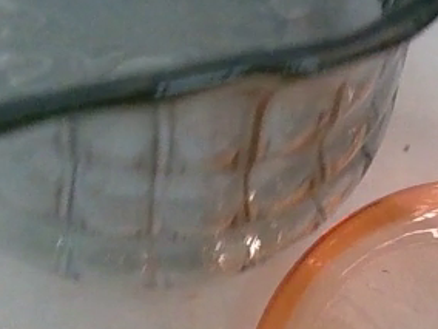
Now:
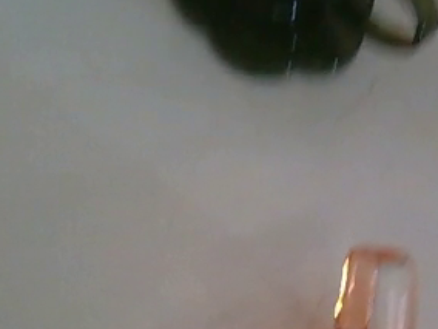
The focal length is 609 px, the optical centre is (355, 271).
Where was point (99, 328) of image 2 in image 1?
out of view
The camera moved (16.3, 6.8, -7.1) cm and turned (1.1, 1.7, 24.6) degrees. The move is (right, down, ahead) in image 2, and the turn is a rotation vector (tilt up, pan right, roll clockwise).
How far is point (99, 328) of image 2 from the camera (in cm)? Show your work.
Match in image 1: out of view, so can't triangulate
Depth ~ 23.4 cm
